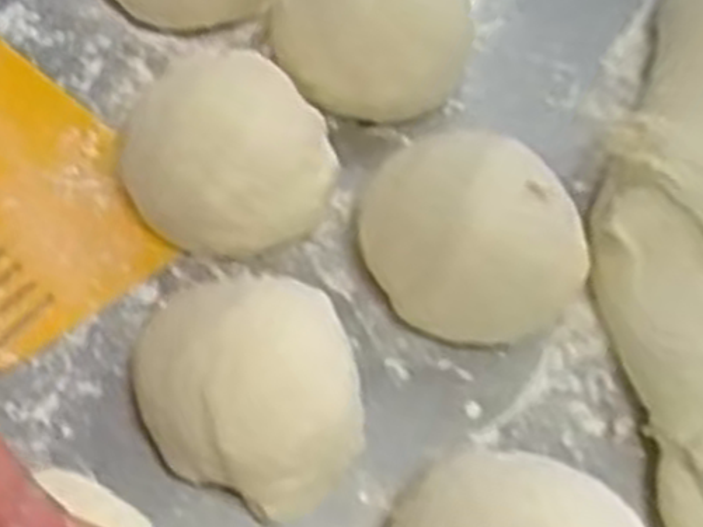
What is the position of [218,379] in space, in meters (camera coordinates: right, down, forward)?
(-0.049, 0.042, 0.396)

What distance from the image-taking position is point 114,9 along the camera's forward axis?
1.685 ft

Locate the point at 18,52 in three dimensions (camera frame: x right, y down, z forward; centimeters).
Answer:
(-15.8, -10.1, 50.2)

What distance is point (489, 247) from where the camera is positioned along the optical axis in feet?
1.440

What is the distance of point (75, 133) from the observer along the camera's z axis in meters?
0.485

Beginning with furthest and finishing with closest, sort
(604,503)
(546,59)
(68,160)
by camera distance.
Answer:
(546,59)
(68,160)
(604,503)

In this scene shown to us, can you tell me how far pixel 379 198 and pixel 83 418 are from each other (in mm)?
151

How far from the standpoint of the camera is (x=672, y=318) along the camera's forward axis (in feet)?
1.462

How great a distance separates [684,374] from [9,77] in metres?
0.314

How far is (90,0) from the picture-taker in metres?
0.516

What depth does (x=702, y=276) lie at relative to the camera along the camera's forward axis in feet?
1.472

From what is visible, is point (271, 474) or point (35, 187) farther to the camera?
point (35, 187)

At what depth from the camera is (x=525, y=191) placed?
1.421 ft

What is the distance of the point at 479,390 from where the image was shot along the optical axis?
459 millimetres

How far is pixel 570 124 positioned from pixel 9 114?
257 mm

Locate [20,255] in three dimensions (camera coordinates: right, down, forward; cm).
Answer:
(-14.2, -0.3, 45.4)

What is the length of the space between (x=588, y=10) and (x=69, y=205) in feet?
0.865

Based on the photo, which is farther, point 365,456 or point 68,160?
point 68,160

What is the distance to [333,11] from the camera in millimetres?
481

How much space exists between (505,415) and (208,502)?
0.124 metres

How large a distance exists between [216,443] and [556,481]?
0.117 meters

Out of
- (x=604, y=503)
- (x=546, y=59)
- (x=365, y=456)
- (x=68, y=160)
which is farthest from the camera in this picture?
(x=546, y=59)
